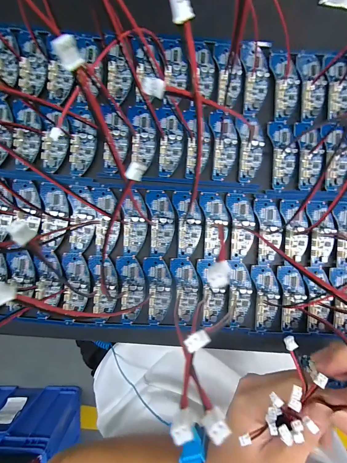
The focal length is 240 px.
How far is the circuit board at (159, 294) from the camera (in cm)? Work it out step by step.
Opposite edges: (152, 257), (158, 324)
Real span ≈ 6.4 cm
Span in pixels = √((158 − 152)² + (324 − 257)²) = 67 px
Distance from the camera = focal length × real span ÷ span in pixels = 240 × 6.4 ÷ 67 = 22.9 cm
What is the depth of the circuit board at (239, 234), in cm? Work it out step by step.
Opposite edges: (234, 193), (240, 261)
Real span ≈ 6.7 cm
Span in pixels = √((240 − 234)² + (261 − 193)²) = 68 px
Distance from the camera = focal length × real span ÷ span in pixels = 240 × 6.7 ÷ 68 = 23.6 cm
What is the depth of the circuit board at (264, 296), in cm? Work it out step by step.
Opposite edges: (262, 264), (268, 330)
Real span ≈ 6.4 cm
Span in pixels = √((268 − 262)² + (330 − 264)²) = 66 px
Distance from the camera = focal length × real span ÷ span in pixels = 240 × 6.4 ÷ 66 = 23.3 cm
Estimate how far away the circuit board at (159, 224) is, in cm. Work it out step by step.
Opposite edges: (155, 190), (162, 257)
Real span ≈ 6.5 cm
Span in pixels = √((162 − 155)² + (257 − 190)²) = 67 px
Distance from the camera = focal length × real span ÷ span in pixels = 240 × 6.5 ÷ 67 = 23.3 cm
